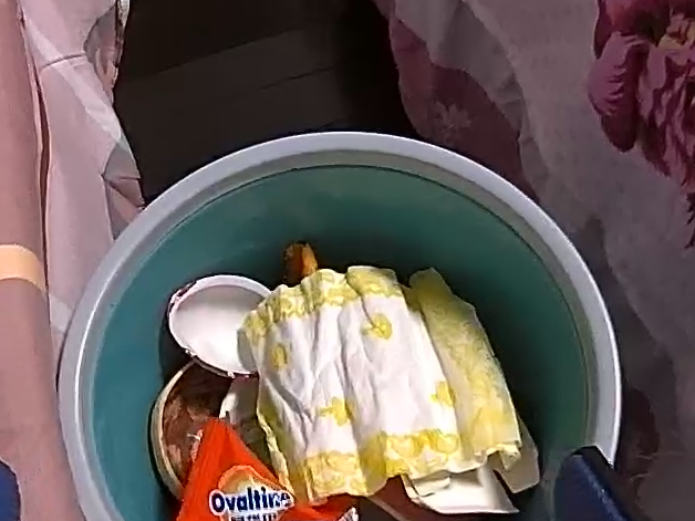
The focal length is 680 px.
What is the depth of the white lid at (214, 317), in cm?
36.6
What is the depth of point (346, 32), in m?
0.98
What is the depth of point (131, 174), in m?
0.52
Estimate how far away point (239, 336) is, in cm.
37.0
